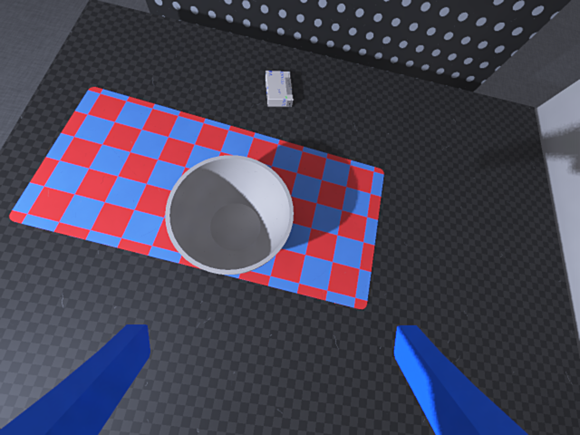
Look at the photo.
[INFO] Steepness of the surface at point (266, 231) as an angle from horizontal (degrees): 47
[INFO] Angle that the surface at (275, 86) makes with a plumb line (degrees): 90
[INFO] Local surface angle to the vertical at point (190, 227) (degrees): 32
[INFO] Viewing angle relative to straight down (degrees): 19
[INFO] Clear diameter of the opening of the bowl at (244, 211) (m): 0.123
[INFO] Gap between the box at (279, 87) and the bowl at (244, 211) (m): 0.143
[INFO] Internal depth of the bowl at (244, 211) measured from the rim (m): 0.064
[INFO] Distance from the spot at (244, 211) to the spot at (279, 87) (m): 0.207
